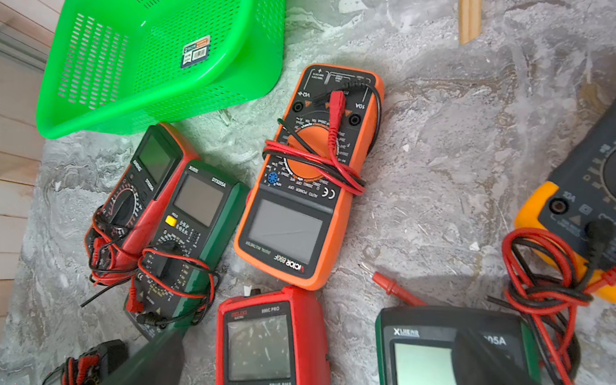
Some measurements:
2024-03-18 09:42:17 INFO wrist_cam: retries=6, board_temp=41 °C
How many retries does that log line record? The log line records 6 retries.
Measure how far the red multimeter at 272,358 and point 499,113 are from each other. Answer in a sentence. distance from the red multimeter at 272,358 to point 499,113 is roughly 236 mm
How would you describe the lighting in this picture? Bright and fairly even
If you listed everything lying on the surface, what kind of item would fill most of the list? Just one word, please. Multimeters
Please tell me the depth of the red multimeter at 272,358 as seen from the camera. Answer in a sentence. In this image, the depth of the red multimeter at 272,358 is roughly 214 mm.
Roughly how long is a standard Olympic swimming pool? 50 metres
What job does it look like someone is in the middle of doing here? Sorting or collecting multimeters
